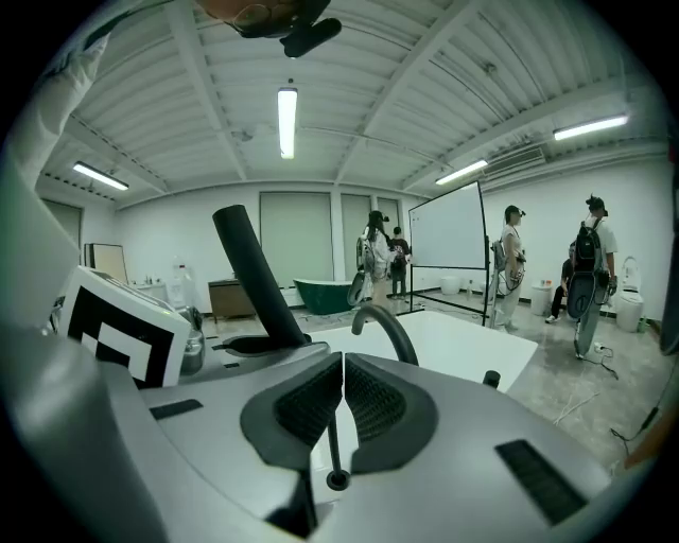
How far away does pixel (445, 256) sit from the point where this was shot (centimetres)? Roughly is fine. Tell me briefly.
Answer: About 216 cm.
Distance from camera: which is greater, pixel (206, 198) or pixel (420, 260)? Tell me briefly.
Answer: That's pixel (206, 198).
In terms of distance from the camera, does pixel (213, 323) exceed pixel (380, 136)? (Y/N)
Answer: Y
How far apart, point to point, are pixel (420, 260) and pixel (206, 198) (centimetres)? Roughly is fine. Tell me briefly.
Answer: That's roughly 520 cm.
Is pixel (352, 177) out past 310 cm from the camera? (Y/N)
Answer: Y
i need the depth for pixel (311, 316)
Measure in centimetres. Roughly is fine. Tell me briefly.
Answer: I'd estimate 346 cm.
